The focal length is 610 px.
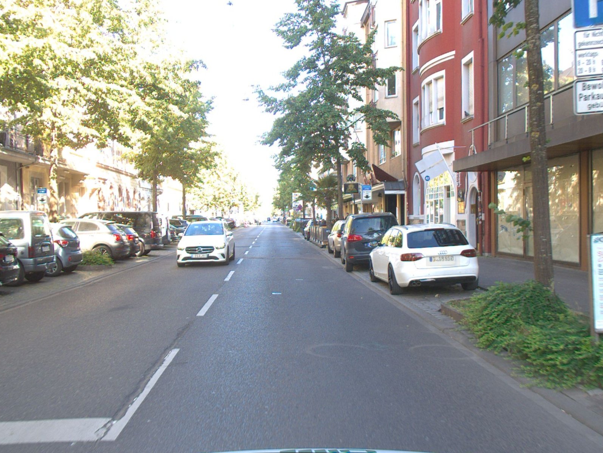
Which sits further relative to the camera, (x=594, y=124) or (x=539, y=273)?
(x=594, y=124)

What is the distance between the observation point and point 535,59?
314 inches

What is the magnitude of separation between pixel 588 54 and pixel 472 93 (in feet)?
56.5

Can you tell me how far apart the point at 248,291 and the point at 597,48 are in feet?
29.4

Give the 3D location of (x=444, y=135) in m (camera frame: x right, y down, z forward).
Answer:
(5.94, -3.59, 25.24)

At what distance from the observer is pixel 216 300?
11728mm

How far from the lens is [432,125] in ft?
85.8

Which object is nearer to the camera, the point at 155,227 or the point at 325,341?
the point at 325,341

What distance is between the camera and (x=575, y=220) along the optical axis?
1531 centimetres

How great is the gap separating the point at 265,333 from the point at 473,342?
2.73 m

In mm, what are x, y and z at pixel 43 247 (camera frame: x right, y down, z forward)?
(-6596, 513, 15529)

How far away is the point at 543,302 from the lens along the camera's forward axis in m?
7.21

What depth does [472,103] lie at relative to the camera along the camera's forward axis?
22422 millimetres

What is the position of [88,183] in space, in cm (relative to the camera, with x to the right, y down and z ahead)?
(-1420, -272, 4032)

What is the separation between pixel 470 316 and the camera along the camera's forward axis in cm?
799

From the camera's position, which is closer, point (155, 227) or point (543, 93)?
point (543, 93)

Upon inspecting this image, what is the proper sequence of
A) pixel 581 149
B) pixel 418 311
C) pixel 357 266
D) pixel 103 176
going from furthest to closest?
1. pixel 103 176
2. pixel 357 266
3. pixel 581 149
4. pixel 418 311

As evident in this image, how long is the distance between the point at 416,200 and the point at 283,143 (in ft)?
25.0

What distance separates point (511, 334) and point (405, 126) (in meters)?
27.6

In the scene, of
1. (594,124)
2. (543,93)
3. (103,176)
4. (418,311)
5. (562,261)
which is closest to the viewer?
(562,261)

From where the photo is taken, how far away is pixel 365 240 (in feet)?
61.0

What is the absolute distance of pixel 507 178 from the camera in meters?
19.7

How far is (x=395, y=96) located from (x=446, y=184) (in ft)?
23.5
